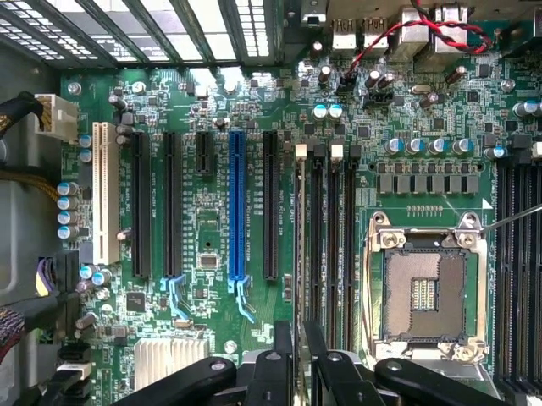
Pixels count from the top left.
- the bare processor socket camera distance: 207 millimeters
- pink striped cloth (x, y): pink striped cloth not visible
